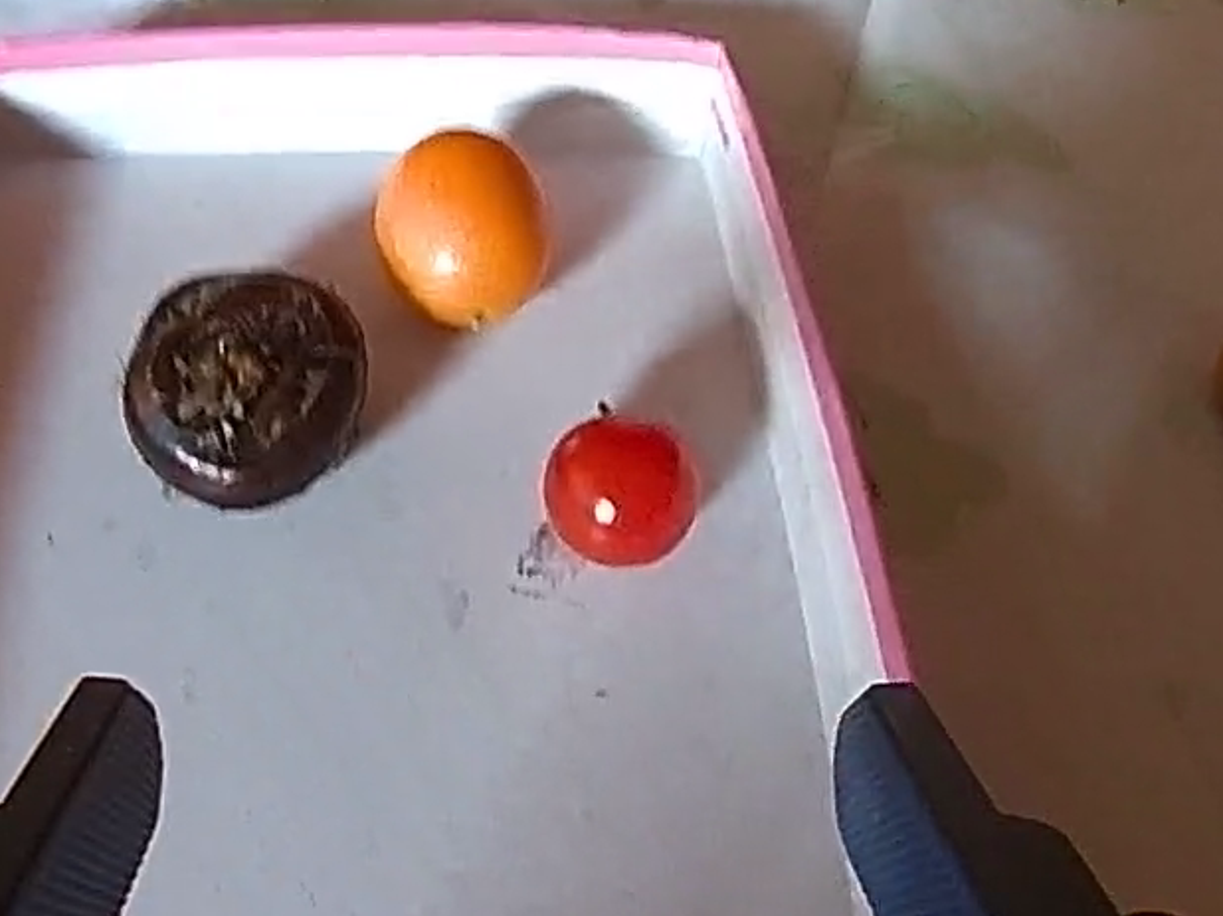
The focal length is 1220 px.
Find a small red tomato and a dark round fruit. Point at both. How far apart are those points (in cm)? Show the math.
Small red tomato: pixel (618, 479), depth ≈ 19.4 cm
Dark round fruit: pixel (244, 390), depth ≈ 19.9 cm
Offset in the image plane ≈ 6.3 cm
Depth offset = 19.9 - 19.4 = 0.5 cm
Total distance = sqrt(offset in the image plane^2 + depth offset^2) = sqrt(6.3^2 + 0.5^2) = 6.3 cm
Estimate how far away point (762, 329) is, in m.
0.232
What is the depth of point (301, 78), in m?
0.264
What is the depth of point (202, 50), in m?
0.260
